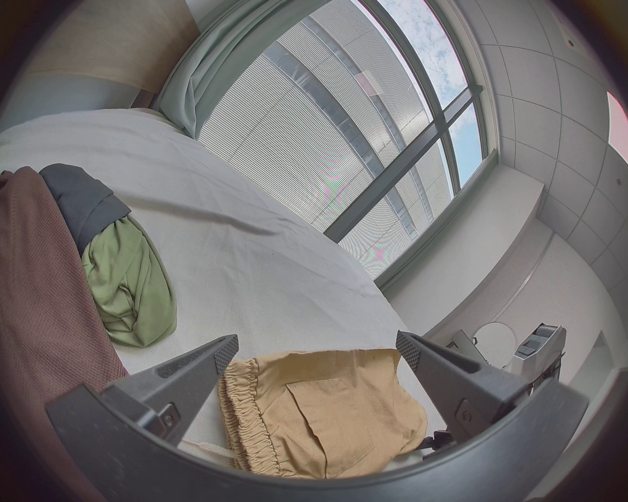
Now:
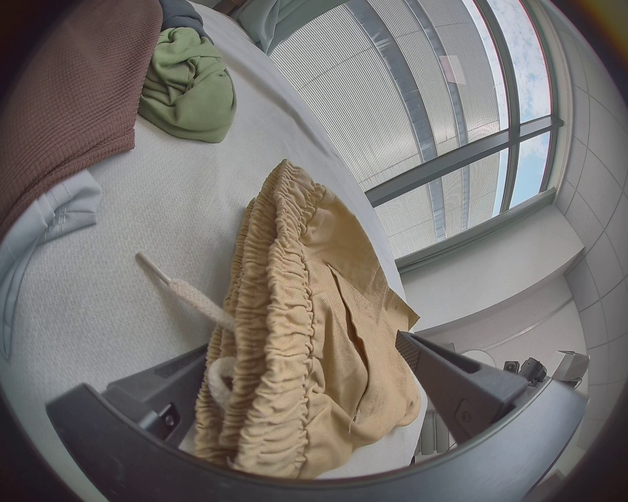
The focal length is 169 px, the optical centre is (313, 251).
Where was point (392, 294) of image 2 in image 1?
[363, 353]
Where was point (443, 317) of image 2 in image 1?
[441, 312]
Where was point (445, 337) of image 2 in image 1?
[451, 327]
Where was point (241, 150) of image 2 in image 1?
[194, 321]
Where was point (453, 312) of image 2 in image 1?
[448, 303]
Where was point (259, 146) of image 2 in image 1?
[205, 300]
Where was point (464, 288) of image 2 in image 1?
[449, 277]
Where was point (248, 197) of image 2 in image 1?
hidden
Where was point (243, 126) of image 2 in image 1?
[186, 288]
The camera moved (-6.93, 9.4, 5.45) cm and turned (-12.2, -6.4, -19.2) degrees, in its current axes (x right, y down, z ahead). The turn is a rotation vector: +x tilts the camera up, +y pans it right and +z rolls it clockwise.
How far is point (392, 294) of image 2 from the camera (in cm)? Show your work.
Match in image 1: (363, 353)
Lens distortion: too large to triangulate
Depth ≈ 28.8 cm
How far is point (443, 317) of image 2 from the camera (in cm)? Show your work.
Match in image 1: (441, 312)
Lens distortion: too large to triangulate
Depth ≈ 147.2 cm
